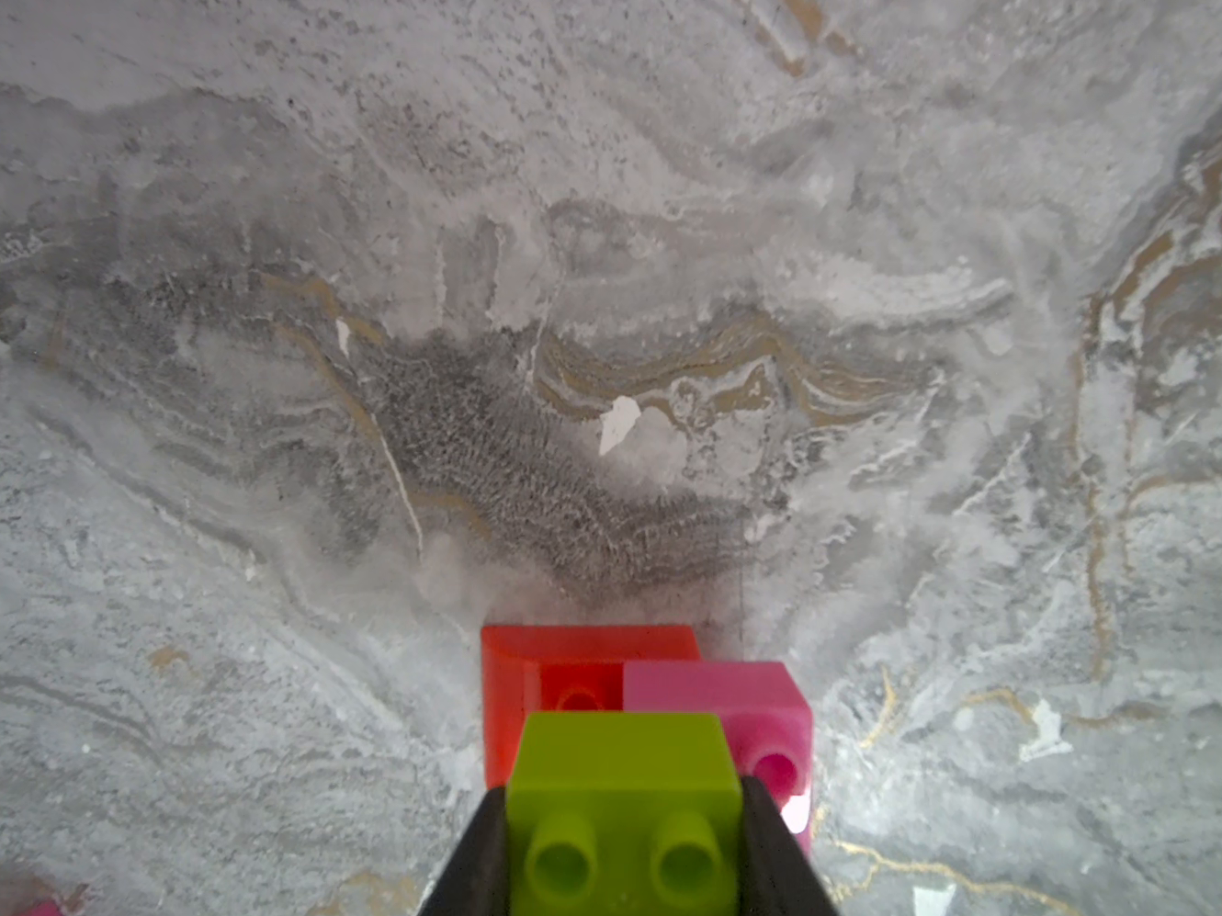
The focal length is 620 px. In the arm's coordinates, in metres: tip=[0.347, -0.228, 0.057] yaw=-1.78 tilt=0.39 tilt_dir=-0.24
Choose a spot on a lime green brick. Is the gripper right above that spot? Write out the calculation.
Lime green brick: pixel (622, 751)
Going straight down, the gripper lands at: (623, 808)
Offset right in the picture ≈ 0.000 m
Offset up in the picture ≈ 0.016 m
Picture right, in the arm's axes = (cos(yaw), sin(yaw)) = (cos(-1.78), sin(-1.78)) = (-0.208, -0.978)
Picture up, in the arm's axes = (-sin(yaw), cos(yaw)) = (0.978, -0.208)
Move = offset right · picture right + offset up · picture up = 0.000 · (-0.208, -0.978) + 0.016 · (0.978, -0.208) = (0.016, -0.003) m
New position = tip + move = (0.347, -0.228) + (0.016, -0.003) = (0.363, -0.231) m
Length of the move = √(0.016² + (-0.003)²) = 0.016 m
Lined up (within 0.02 m)? 0.016 < 0.02, so yes
